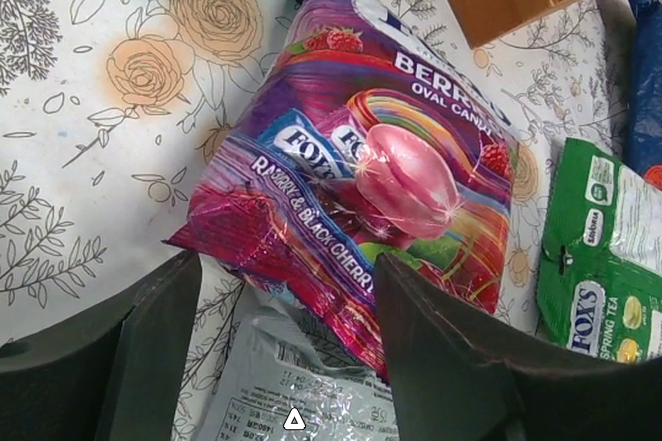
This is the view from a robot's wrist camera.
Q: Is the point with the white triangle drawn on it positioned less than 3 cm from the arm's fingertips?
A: no
